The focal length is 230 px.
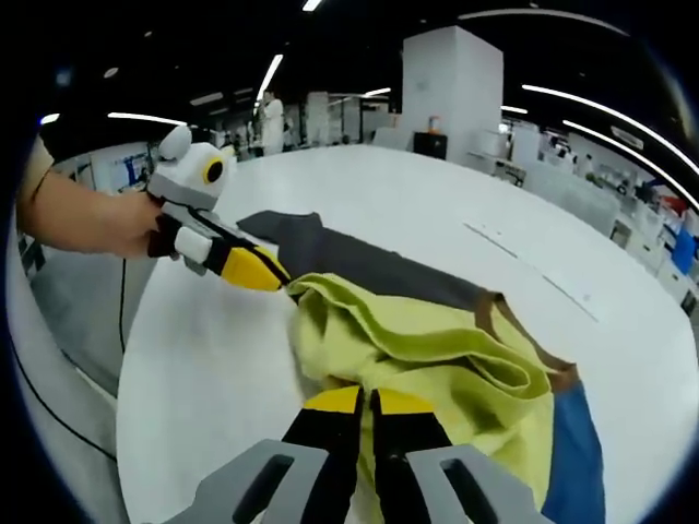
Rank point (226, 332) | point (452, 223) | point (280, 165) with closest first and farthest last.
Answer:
point (226, 332)
point (452, 223)
point (280, 165)

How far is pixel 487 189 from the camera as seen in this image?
2.025 ft

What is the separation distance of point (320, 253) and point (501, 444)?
0.281m

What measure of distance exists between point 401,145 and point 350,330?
1.614m

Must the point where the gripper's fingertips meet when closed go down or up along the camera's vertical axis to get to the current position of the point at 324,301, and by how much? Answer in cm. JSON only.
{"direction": "up", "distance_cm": 3.9}

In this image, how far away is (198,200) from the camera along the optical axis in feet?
0.593

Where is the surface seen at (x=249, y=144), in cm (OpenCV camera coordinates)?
(-243.8, -297.7, 404.8)

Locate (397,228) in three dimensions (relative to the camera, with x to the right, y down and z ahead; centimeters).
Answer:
(5.9, -8.3, 36.8)

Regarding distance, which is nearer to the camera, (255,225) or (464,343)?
(464,343)

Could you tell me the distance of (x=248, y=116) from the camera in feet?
12.627

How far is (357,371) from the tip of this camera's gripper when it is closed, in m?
0.014

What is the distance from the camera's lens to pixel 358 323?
0.485 feet

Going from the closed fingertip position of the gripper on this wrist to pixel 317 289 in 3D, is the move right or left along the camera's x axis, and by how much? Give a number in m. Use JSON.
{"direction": "left", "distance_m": 0.044}

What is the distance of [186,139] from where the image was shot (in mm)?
143

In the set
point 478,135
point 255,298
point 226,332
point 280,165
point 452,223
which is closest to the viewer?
point 226,332

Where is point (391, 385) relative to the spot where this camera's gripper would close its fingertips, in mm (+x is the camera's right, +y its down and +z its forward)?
(6, 4, -8)

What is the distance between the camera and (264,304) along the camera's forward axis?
0.760 ft

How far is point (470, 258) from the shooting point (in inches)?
11.78

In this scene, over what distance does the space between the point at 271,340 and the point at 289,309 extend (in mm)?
40

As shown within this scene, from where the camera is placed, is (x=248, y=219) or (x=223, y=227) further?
(x=248, y=219)

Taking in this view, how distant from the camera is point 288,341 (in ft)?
0.637

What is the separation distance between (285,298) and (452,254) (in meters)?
0.226

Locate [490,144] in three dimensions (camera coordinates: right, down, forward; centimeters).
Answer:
(138.0, -143.3, 186.6)

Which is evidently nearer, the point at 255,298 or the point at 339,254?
the point at 255,298

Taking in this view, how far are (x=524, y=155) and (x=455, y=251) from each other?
2233mm

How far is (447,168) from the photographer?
839 millimetres

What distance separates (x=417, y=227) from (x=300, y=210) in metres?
0.233
